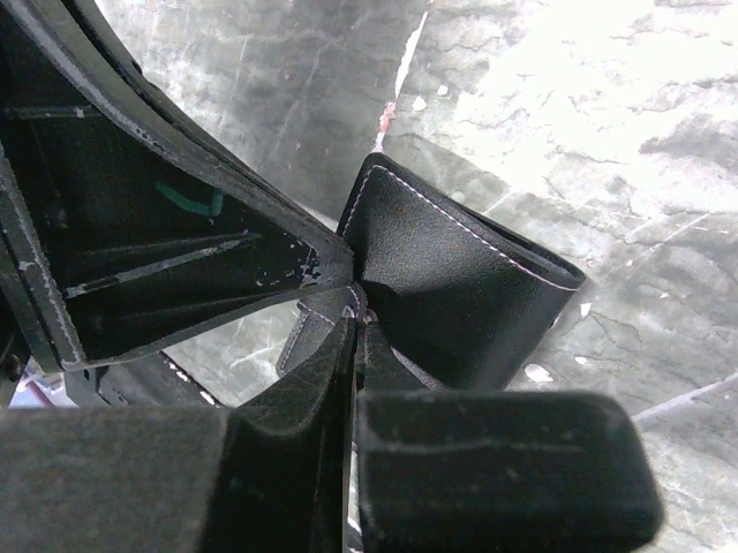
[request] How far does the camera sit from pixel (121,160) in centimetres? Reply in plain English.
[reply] It's 10.3 cm away.
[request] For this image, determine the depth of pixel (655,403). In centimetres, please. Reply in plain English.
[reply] Looks like 13.5 cm.
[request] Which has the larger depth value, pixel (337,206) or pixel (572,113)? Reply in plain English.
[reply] Pixel (337,206) is the more distant one.
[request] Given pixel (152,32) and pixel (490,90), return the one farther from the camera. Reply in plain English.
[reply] My answer is pixel (152,32).
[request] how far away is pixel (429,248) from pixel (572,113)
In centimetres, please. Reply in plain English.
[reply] About 5.4 cm apart.
